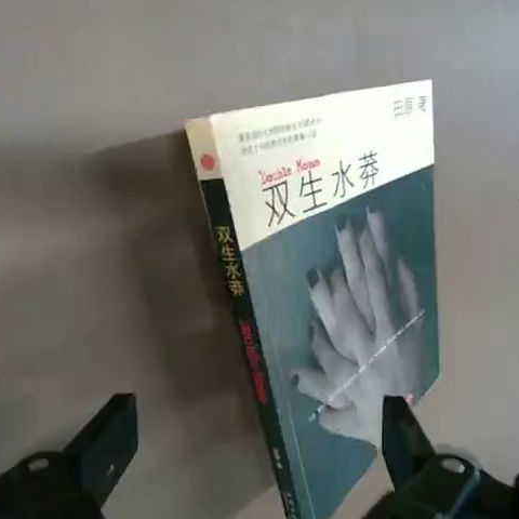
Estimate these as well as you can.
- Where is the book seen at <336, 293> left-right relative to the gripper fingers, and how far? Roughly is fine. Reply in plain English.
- The sideways correction needed to align the end effector with the book seen at <336, 293> is 3cm to the right.
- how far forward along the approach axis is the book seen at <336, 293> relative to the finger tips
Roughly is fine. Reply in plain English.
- The fingertips would draw even with the book seen at <336, 293> after a forward move of 6cm.
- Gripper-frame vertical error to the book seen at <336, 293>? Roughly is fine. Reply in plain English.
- In the eye-in-hand camera, the up/down gap between the gripper's aim and the book seen at <336, 293> is 3cm up.
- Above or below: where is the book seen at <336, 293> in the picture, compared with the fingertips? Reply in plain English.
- In the picture, the book seen at <336, 293> is above the fingertips.
